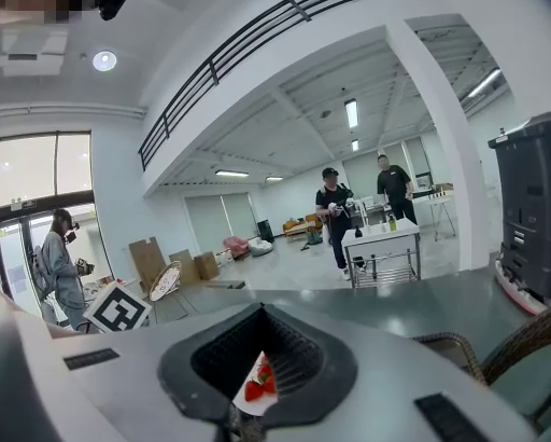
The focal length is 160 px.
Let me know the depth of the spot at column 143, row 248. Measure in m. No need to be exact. It's roughly 2.83 m from the lens.
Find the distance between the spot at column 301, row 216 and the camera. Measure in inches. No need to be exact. Its depth is about 241 in.
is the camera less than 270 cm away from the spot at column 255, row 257 Nope.
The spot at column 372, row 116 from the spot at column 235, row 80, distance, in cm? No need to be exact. Looks like 326 cm.
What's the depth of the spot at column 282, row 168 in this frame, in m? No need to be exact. That's 5.26 m.
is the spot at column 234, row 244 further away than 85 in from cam Yep.
